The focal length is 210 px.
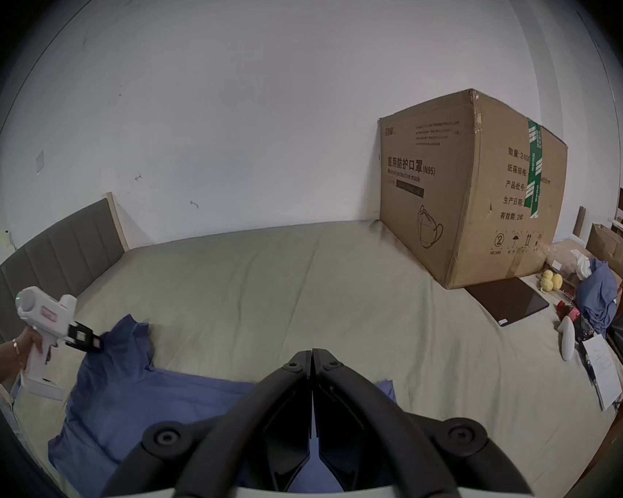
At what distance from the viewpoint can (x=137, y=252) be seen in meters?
0.900

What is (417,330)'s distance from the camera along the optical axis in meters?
0.364

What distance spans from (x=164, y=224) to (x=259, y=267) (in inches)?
29.87

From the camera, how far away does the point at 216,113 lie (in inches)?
30.12

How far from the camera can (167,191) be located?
35.28 inches

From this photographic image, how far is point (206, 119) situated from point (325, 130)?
1.823 ft

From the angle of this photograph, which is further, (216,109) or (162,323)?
(216,109)

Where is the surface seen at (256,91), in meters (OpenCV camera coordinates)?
(-0.245, -0.703, 0.740)

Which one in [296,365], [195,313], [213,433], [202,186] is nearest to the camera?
[213,433]

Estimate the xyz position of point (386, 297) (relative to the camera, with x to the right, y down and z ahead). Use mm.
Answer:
(180, 115, 467)

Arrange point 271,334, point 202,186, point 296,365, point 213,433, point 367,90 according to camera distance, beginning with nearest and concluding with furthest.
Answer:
point 213,433 → point 296,365 → point 271,334 → point 367,90 → point 202,186

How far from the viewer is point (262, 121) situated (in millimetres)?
804

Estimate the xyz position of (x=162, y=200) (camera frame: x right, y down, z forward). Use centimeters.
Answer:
(-79.0, -26.9, 91.3)

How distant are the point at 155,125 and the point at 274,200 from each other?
30.16 inches

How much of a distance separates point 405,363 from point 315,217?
2.646ft

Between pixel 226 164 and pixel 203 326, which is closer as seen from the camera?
pixel 203 326

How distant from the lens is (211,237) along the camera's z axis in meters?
0.948

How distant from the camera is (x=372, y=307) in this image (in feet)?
1.448

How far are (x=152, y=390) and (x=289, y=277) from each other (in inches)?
17.38

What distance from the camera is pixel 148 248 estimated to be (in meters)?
0.926

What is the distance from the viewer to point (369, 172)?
3.057 feet

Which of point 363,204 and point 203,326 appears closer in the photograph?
point 203,326

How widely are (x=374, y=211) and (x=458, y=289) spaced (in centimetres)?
63.5
